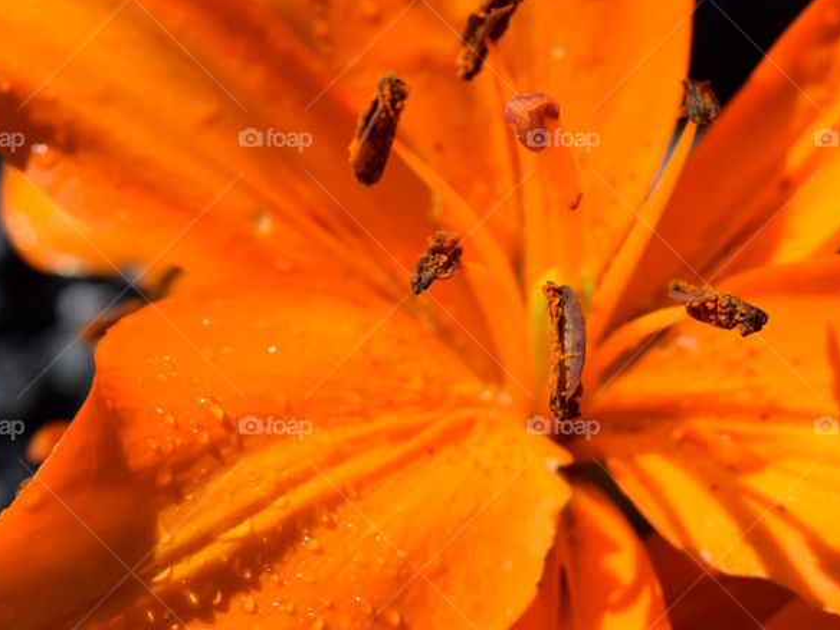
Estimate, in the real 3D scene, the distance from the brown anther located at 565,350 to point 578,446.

Approximately 19 millimetres.

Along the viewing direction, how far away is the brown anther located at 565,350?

Approximately 226 millimetres.

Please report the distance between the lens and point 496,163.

Approximately 251 millimetres.

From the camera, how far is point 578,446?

Approximately 241 millimetres.

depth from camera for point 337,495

Approximately 225 millimetres.

